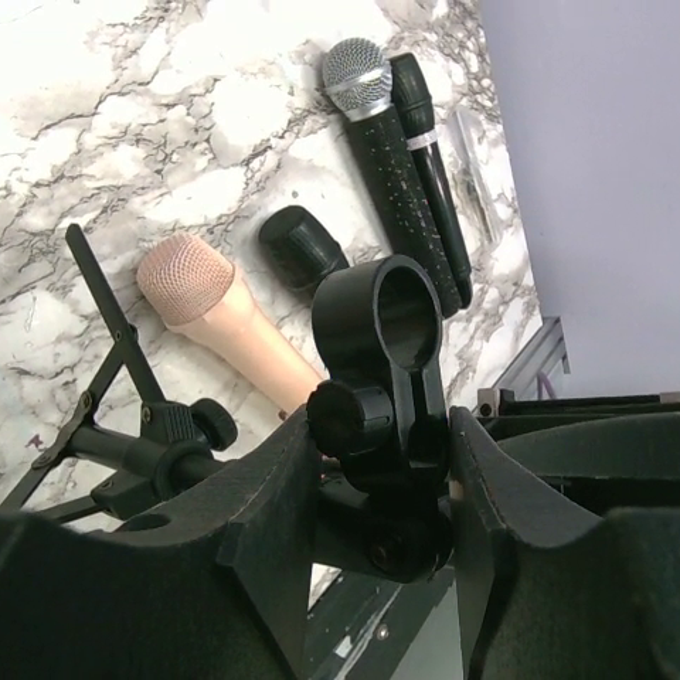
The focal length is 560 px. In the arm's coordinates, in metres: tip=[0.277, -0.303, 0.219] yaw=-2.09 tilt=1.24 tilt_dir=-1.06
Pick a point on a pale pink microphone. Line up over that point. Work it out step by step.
Pale pink microphone: pixel (200, 293)
Where the gripper would land: (186, 410)
Offset right in the picture ≈ 0.050 m
Offset up in the picture ≈ 0.055 m
Picture right, in the arm's axes = (cos(yaw), sin(yaw)) = (cos(-2.09), sin(-2.09)) = (-0.496, -0.868)
Picture up, in the arm's axes = (-sin(yaw), cos(yaw)) = (0.868, -0.496)
Move = offset right · picture right + offset up · picture up = 0.050 · (-0.496, -0.868) + 0.055 · (0.868, -0.496) = (0.023, -0.071) m
Goal = tip + move = (0.277, -0.303) + (0.023, -0.071) = (0.300, -0.374) m
Length of the move = √(0.023² + (-0.071)²) = 0.075 m
Already lined up (within 0.02 m)? 0.075 ≥ 0.02, so no
